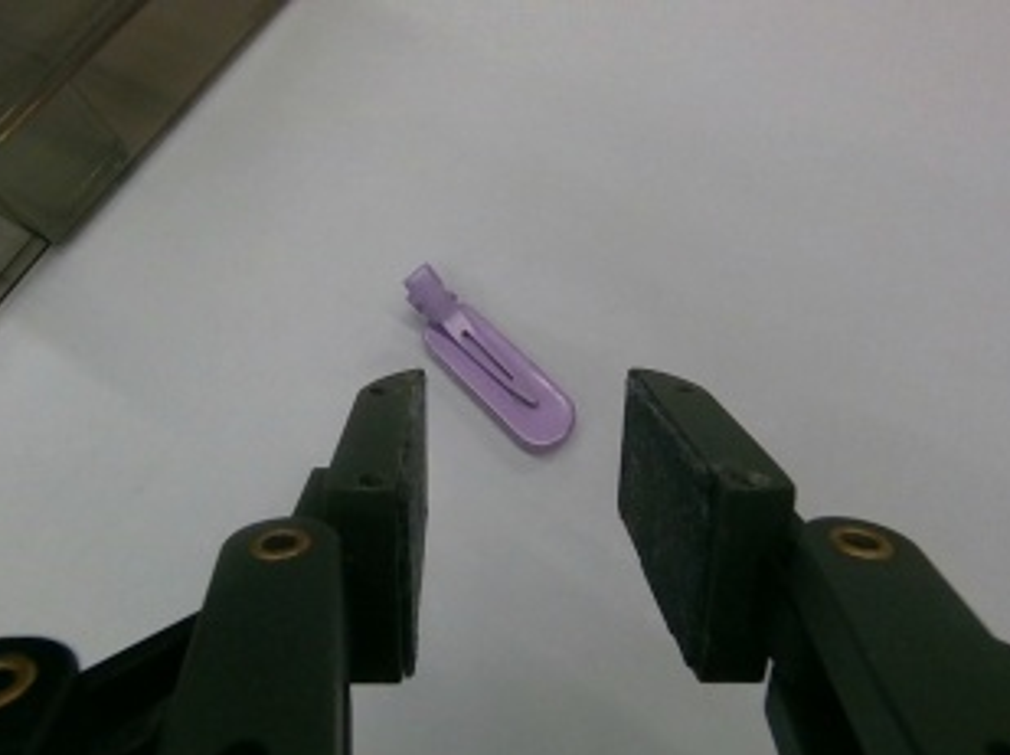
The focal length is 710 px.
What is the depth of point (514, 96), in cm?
20.8
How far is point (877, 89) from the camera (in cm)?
19.4
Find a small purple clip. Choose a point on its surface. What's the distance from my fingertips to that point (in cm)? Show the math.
Where the fingertips would meet: pixel (525, 433), depth ≈ 11.2 cm
Small purple clip: pixel (478, 354), depth ≈ 17.1 cm
Ahead = object depth - fingertip depth = 17.1 - 11.2 = 5.9 cm
Right of the fingertips ≈ -0.7 cm
Down from the fingertips ≈ -1.5 cm
Total distance = √(ahead² + right² + down²) = √(5.9² + (-0.7)² + (-1.5)²) = 6.1 cm
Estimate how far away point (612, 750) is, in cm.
13.9
